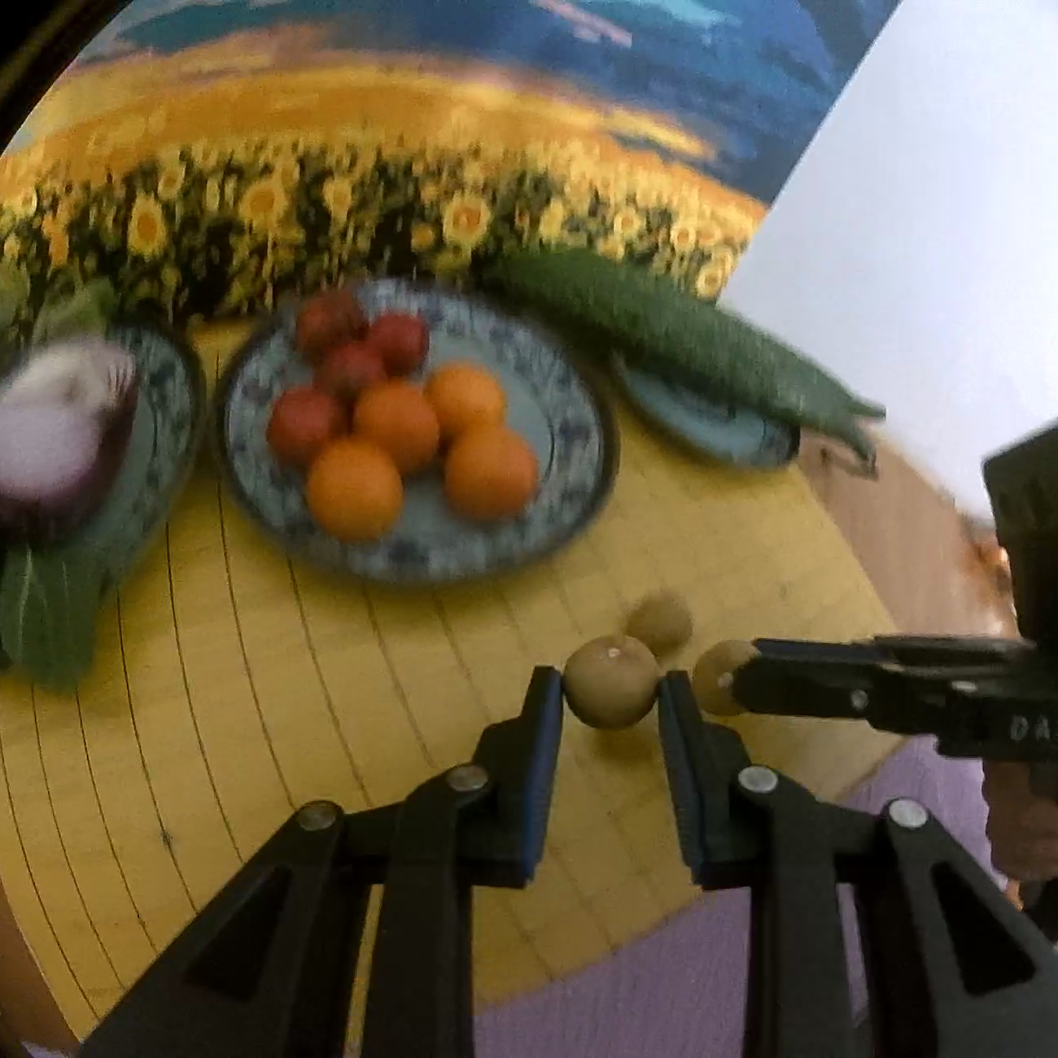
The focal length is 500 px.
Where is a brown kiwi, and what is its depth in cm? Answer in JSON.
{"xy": [609, 677], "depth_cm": 11.7}
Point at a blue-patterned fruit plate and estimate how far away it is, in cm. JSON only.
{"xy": [732, 435], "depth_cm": 29.7}
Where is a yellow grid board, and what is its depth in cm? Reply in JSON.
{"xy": [252, 684], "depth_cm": 12.6}
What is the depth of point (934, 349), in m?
0.36
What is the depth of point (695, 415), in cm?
29.0
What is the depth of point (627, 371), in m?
0.27
